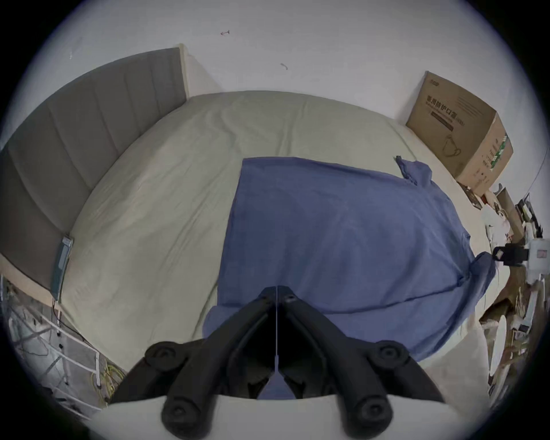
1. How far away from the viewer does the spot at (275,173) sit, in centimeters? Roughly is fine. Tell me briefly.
The distance between the lens and the spot at (275,173) is 31cm.
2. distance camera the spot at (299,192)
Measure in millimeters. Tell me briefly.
The camera is separated from the spot at (299,192) by 281mm.
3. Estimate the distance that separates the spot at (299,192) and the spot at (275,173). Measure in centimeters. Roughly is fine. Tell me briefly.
Going straight from the spot at (299,192) to the spot at (275,173) covers 6cm.
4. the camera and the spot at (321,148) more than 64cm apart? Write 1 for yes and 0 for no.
0
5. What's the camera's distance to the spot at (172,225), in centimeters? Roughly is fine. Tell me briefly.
The camera is separated from the spot at (172,225) by 23cm.
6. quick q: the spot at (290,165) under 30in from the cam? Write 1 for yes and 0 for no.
1
